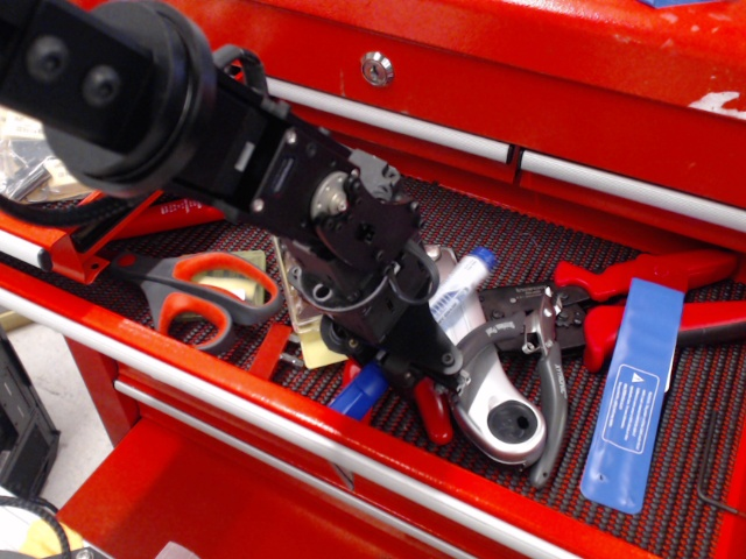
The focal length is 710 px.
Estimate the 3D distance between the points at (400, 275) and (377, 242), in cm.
5.1
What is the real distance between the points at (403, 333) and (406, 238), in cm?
6.2
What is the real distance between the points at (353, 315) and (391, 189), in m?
0.06
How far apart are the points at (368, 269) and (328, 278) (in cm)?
2.2
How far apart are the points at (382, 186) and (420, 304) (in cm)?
8.0
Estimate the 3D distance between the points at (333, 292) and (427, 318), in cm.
5.6
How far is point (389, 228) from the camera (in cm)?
26.6
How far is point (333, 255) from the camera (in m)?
0.26
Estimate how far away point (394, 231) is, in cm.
27.0
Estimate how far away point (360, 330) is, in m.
0.32
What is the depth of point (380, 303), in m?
0.31
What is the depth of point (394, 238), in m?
0.27
